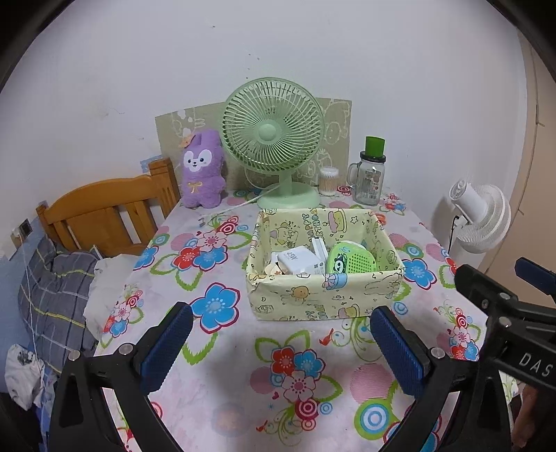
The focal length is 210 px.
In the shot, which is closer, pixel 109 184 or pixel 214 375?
pixel 214 375

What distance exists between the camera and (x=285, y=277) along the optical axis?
9.17 inches

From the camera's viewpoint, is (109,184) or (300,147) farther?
(109,184)

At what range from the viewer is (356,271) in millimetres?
287

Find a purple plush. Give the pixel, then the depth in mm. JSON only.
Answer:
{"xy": [201, 170], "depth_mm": 529}

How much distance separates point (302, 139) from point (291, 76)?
0.27 m

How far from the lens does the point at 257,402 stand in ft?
0.67

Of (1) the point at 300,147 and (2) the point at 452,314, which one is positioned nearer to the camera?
(2) the point at 452,314

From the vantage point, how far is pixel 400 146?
587mm

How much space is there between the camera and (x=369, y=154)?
48.7 centimetres

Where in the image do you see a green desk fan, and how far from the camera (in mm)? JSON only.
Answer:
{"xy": [274, 138], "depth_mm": 379}

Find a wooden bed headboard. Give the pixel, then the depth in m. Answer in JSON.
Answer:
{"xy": [111, 216], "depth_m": 0.657}

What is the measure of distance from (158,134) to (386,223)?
0.72 meters

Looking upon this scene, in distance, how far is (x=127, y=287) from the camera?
1.146ft

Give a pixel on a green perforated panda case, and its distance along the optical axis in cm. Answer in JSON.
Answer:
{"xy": [351, 262], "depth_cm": 28.7}

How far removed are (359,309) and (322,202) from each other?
1.198 feet

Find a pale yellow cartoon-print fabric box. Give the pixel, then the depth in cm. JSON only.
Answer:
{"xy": [312, 298], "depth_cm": 25.0}

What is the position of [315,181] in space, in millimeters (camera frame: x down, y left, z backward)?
(-200, -113, -668)

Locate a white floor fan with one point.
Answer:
(479, 218)

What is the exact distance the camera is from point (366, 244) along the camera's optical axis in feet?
1.15

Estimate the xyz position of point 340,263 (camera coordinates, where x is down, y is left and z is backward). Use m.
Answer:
(0.027, -0.082, -0.279)

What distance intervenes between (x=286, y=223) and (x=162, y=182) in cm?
47.5

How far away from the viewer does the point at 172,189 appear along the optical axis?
61.2cm
